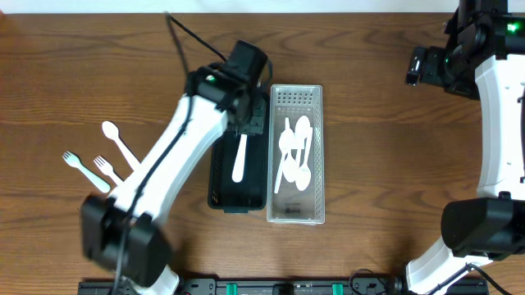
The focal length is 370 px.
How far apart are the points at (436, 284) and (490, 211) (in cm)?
25.3
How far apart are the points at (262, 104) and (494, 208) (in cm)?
40.3
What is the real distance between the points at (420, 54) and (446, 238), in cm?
33.5
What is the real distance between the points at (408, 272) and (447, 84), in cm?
34.2
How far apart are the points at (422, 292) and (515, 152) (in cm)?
33.0
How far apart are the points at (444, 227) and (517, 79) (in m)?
0.21
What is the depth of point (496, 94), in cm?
45.8
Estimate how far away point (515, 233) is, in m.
0.47
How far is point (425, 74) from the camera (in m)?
0.65
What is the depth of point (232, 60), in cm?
57.5
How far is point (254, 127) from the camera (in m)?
0.69
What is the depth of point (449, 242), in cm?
50.5
